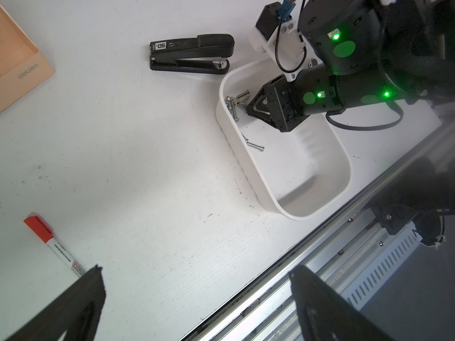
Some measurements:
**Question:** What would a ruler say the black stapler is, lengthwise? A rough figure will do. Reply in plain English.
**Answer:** From one end to the other, the black stapler is roughly 6 in.

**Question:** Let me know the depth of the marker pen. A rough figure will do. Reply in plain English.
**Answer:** In camera coordinates, the marker pen has a depth of 11 in.

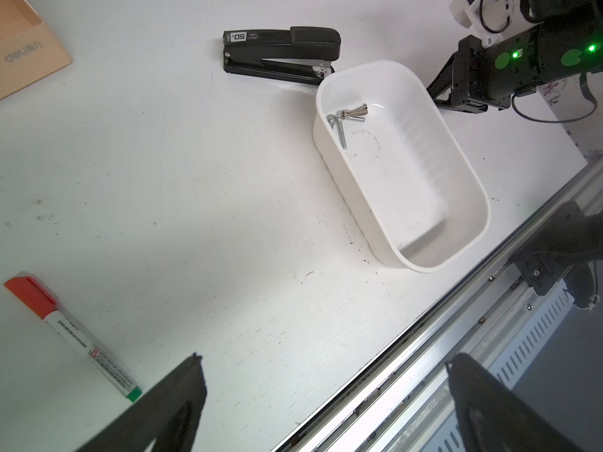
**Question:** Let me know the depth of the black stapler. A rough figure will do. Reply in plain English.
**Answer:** In camera coordinates, the black stapler has a depth of 13 in.

